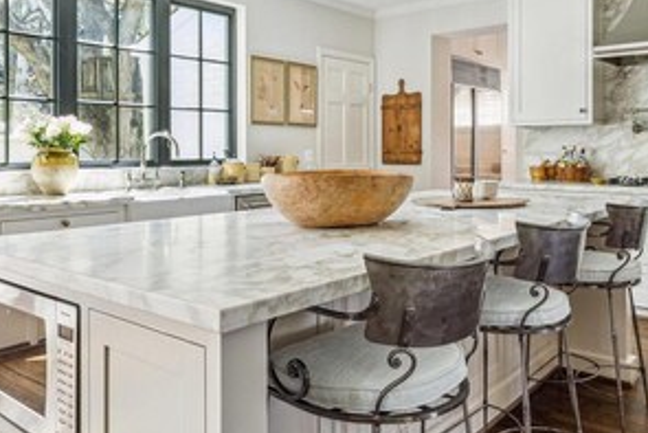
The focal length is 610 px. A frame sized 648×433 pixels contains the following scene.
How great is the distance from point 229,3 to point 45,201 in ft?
8.19

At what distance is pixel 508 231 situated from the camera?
1.98m

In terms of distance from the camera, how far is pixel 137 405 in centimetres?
119

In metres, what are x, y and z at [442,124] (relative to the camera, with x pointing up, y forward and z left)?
(0.95, 6.08, -1.19)

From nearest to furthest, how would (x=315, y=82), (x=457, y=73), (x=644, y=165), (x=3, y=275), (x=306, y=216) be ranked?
1. (x=3, y=275)
2. (x=306, y=216)
3. (x=644, y=165)
4. (x=315, y=82)
5. (x=457, y=73)

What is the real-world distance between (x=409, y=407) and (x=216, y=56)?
4.06 metres

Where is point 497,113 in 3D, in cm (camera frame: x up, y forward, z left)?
(143, 818, -235)

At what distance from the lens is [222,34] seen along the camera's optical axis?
4.89 metres

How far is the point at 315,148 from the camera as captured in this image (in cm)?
567

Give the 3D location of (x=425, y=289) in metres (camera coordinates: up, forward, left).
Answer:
(-0.14, 1.25, -0.20)

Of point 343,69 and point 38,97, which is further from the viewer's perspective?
point 343,69

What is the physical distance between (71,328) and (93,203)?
201 centimetres

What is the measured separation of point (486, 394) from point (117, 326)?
1586 millimetres

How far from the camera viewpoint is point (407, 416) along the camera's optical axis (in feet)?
4.36

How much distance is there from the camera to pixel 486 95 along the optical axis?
7.83 meters

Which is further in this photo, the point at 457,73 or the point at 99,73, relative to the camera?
the point at 457,73

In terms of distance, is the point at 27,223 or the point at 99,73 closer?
the point at 27,223

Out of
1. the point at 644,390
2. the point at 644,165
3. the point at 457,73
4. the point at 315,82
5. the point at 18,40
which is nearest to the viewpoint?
the point at 644,390

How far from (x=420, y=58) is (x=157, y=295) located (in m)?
5.34

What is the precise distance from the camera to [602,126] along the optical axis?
15.9 ft

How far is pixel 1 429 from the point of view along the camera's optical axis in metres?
1.55

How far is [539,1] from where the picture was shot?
4746 mm

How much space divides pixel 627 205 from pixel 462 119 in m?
4.78
